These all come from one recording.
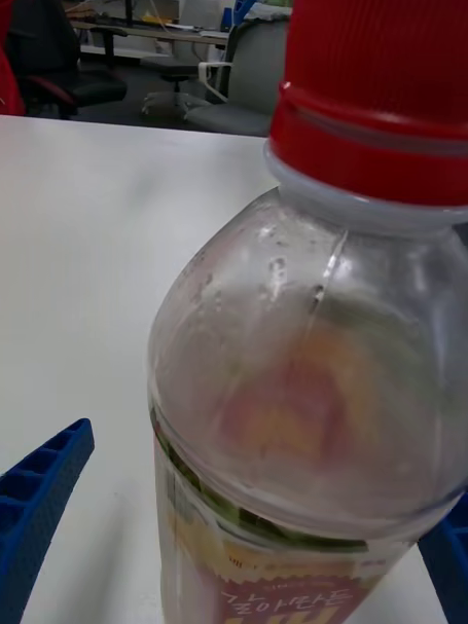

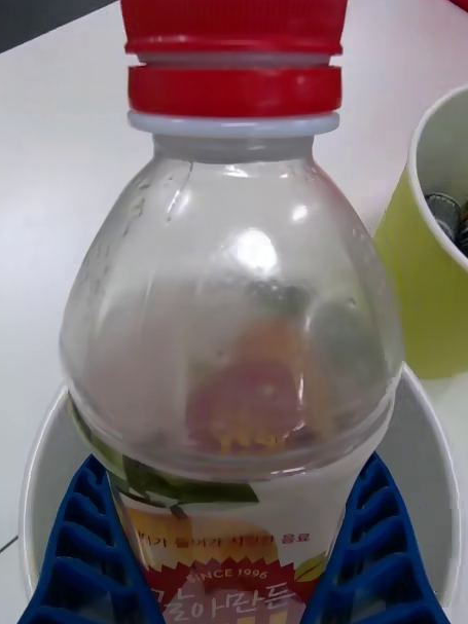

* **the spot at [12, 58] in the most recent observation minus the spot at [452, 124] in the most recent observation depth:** 22.6 centimetres
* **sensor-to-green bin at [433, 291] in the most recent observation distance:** 28.0 centimetres
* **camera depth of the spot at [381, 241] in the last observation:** 34.1 centimetres
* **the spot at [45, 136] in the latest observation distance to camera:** 49.0 centimetres
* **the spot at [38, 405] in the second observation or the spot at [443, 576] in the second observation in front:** The spot at [443, 576] in the second observation
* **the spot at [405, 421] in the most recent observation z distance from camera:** 22.2 centimetres
